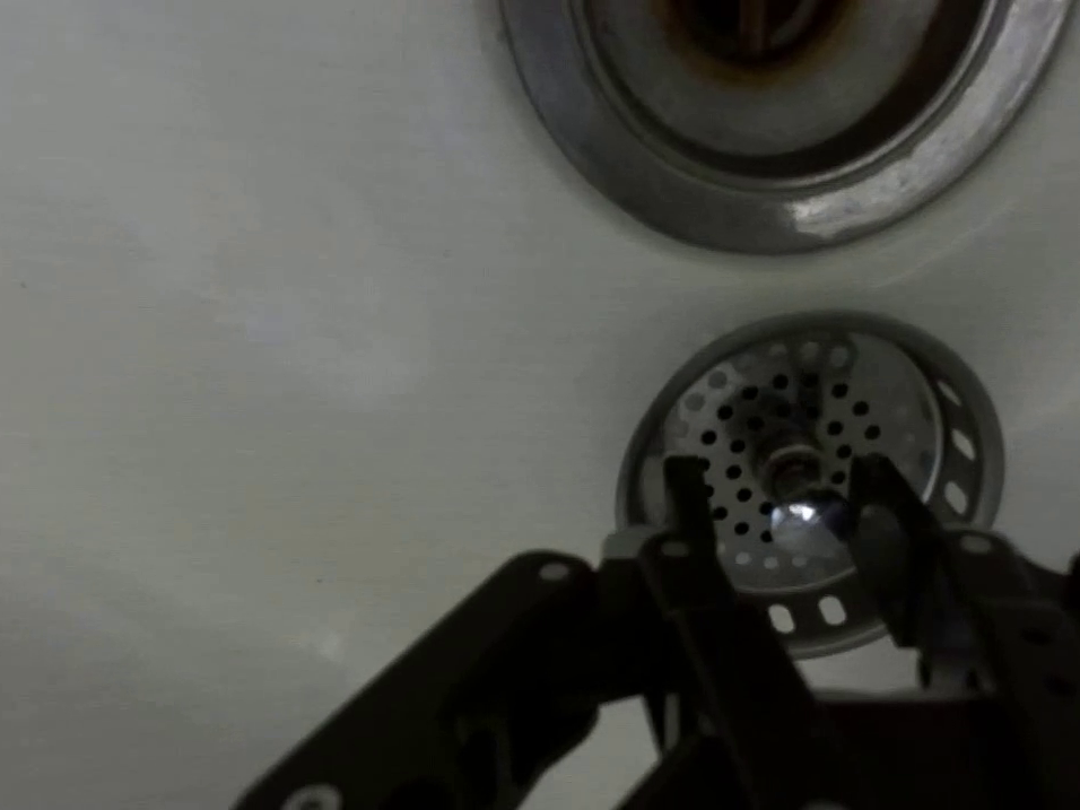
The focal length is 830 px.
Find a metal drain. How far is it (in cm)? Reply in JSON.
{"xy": [681, 189], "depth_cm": 18.0}
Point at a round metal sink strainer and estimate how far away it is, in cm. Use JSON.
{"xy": [739, 444], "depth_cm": 19.1}
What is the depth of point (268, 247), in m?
0.182
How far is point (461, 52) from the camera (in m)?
0.166
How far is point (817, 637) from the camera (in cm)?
19.8
